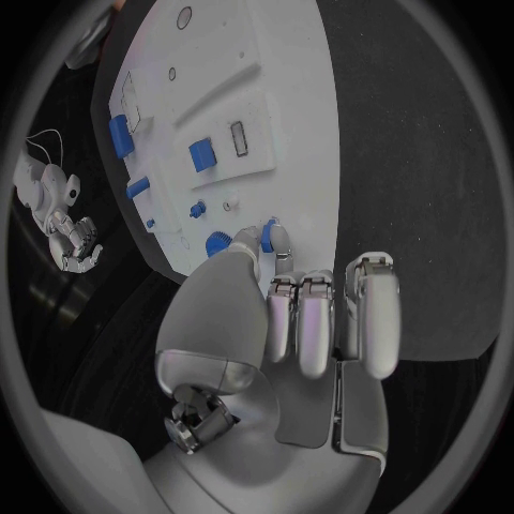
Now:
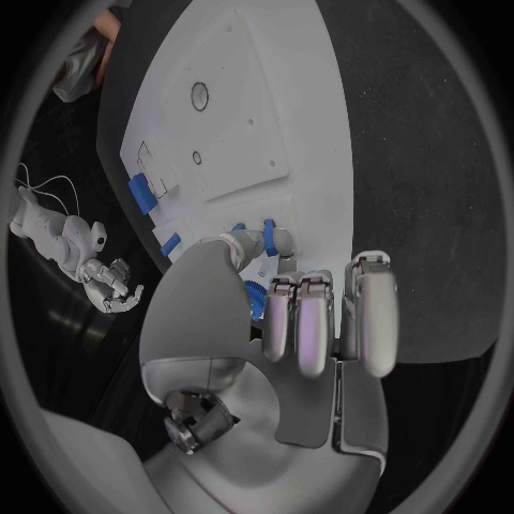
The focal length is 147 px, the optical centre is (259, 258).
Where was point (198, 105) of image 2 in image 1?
[181, 25]
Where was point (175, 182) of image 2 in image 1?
[150, 113]
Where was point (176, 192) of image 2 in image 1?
[150, 127]
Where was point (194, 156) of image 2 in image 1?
[170, 73]
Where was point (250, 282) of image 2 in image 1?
[216, 232]
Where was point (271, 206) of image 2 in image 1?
[238, 104]
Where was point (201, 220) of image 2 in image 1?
[171, 154]
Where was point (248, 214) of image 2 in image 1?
[214, 123]
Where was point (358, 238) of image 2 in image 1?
[347, 148]
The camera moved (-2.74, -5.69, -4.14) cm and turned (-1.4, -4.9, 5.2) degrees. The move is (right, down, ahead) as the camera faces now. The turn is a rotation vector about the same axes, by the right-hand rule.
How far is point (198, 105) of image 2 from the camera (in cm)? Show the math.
Match in image 1: (181, 25)
Lens distortion: too large to triangulate
Estimated depth: about 9.5 cm
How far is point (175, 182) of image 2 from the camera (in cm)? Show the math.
Match in image 1: (150, 113)
Lens distortion: too large to triangulate
Estimated depth: about 17.2 cm
